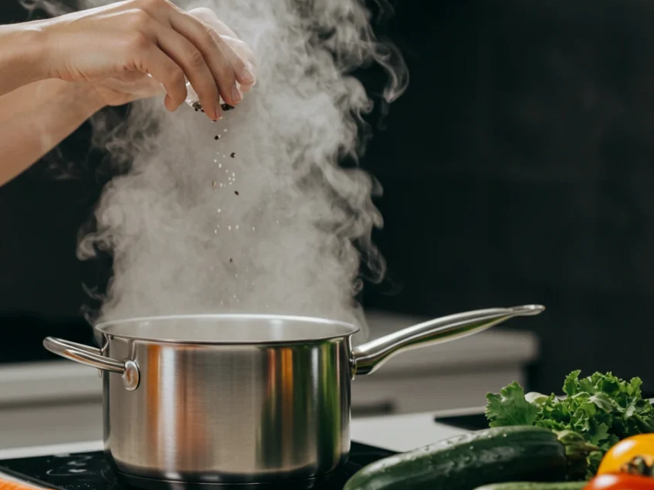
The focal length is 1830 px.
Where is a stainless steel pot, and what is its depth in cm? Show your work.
Location: (238, 393)
Edge pixels: (104, 418), (542, 309)
Apparent size = √((542 - 104)² + (418 - 309)²) = 451 px
True size ≈ 34.7 cm
Depth = focal length · true size / apparent size = 1830 · 34.7 / 451 = 140.8 cm
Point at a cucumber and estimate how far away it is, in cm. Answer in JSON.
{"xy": [454, 477], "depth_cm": 132.1}
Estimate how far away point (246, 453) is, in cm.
139.4
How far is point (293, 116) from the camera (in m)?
1.845
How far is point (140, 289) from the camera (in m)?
1.828
